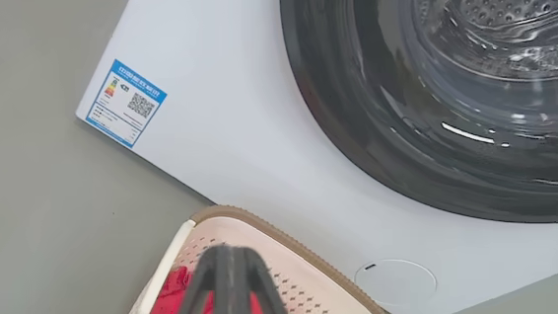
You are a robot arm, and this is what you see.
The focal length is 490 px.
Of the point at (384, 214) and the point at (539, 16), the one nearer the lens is the point at (539, 16).
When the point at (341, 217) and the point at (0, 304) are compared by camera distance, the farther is the point at (341, 217).
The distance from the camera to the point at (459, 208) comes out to 55.1 cm.
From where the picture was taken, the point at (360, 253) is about 66.7 cm away.
